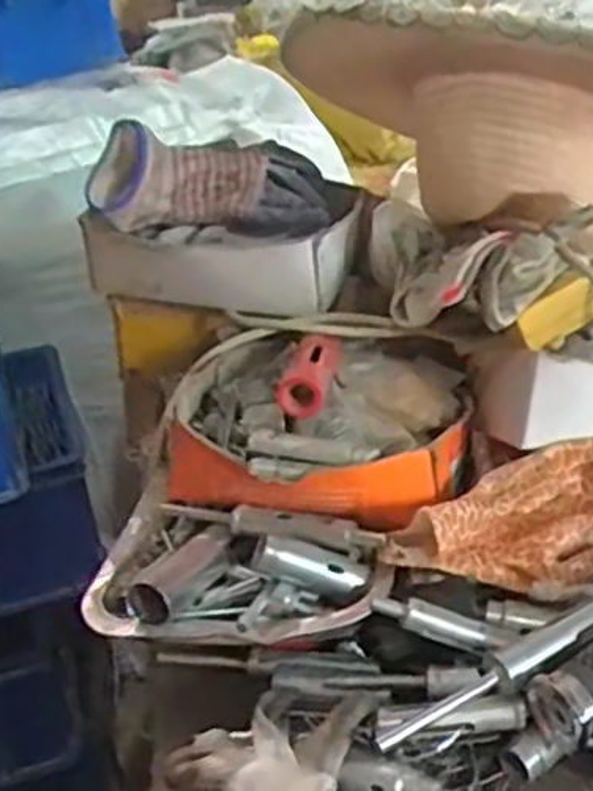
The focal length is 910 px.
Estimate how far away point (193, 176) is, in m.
0.61
